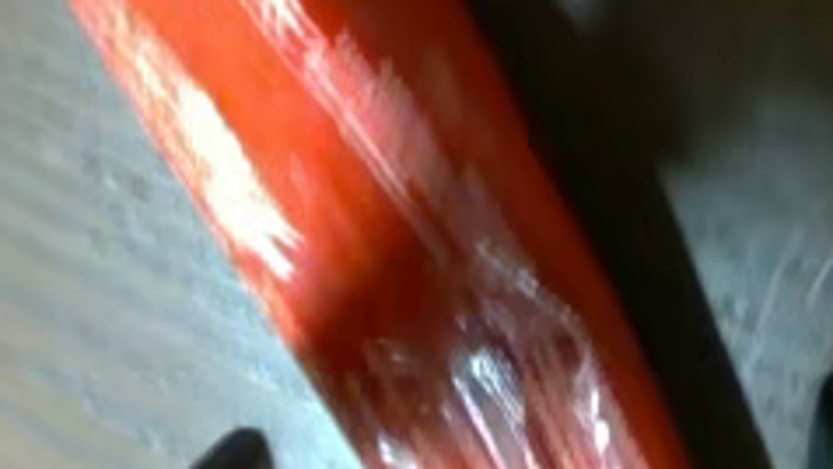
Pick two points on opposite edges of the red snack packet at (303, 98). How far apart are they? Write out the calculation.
Real size ≈ 2.6 cm
Endpoints: (174, 167), (462, 15)
Size in pixels = √((462 − 174)² + (167 − 15)²) = 326 px
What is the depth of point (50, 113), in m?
0.10
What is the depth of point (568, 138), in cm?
8.9
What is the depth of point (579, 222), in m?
0.09
